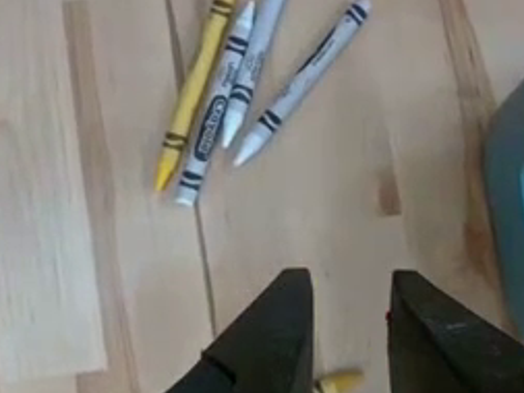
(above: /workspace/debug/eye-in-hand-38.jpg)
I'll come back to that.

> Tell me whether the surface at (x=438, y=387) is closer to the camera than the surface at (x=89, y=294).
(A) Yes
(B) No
A
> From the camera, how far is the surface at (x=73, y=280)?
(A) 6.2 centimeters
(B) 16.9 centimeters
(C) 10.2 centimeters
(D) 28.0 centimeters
D
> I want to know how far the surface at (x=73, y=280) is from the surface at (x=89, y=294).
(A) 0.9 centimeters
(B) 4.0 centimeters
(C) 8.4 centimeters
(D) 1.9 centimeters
A
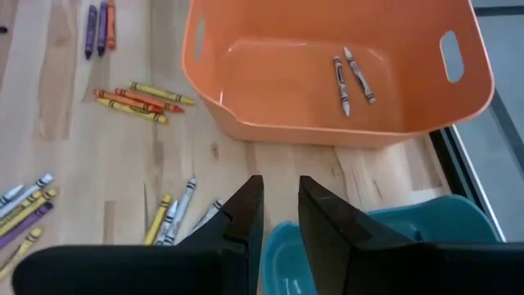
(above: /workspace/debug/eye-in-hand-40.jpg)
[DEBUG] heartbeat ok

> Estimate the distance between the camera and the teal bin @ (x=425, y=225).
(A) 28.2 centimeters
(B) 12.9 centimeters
A
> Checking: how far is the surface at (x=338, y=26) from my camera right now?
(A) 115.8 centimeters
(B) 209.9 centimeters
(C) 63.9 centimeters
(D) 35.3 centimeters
D
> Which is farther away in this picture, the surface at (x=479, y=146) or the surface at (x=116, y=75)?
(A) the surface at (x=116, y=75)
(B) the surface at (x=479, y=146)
B
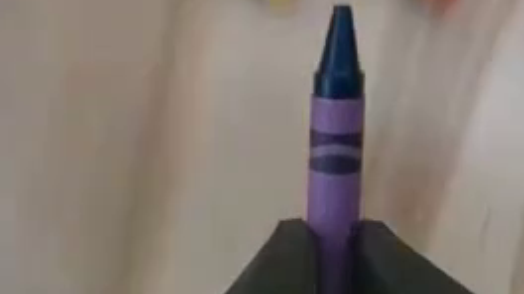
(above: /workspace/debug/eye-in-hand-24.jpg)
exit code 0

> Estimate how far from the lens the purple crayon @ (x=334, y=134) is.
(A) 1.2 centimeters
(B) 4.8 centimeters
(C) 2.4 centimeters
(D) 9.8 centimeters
D
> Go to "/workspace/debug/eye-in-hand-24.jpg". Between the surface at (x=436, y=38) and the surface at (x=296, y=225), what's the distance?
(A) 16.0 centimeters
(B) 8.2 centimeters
B
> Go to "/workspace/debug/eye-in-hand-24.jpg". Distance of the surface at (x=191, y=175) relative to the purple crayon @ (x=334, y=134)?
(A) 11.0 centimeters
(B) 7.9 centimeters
B
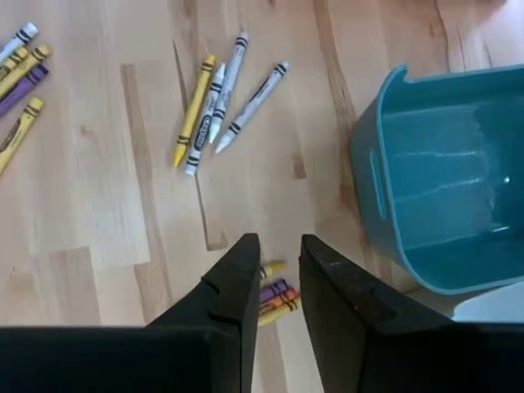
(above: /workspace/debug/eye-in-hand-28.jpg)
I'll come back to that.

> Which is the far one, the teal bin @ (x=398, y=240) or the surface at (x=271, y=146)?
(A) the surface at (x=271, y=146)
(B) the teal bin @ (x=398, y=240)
A
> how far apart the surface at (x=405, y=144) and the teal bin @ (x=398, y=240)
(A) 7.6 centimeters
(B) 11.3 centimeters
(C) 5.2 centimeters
B
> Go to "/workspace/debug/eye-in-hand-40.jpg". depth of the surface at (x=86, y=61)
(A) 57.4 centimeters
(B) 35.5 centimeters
B
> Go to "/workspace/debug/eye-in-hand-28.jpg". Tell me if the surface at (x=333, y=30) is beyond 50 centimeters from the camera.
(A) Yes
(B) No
B
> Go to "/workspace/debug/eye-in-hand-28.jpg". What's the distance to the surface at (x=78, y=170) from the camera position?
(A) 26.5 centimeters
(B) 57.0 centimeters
A
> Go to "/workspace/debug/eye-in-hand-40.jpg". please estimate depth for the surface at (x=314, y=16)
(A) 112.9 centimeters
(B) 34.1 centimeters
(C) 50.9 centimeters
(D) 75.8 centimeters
B
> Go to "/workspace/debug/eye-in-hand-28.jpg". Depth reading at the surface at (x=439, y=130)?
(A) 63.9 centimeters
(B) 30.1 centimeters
B
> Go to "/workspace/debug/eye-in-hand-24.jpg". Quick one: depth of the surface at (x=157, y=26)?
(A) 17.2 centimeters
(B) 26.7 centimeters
A
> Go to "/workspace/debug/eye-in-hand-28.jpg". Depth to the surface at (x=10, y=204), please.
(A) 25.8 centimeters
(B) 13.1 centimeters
A
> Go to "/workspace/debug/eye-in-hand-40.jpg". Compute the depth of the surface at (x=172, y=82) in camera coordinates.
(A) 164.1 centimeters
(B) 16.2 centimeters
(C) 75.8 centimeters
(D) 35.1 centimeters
D
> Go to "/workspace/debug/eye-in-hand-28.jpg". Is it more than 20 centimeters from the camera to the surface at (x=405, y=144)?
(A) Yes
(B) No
A
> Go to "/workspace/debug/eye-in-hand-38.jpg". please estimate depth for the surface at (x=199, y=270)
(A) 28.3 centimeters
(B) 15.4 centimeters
A
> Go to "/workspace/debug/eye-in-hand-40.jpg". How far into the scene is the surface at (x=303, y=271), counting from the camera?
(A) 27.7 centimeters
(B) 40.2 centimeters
A
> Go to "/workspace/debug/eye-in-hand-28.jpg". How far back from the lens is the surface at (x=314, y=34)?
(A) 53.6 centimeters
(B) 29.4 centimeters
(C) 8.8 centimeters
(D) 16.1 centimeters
B
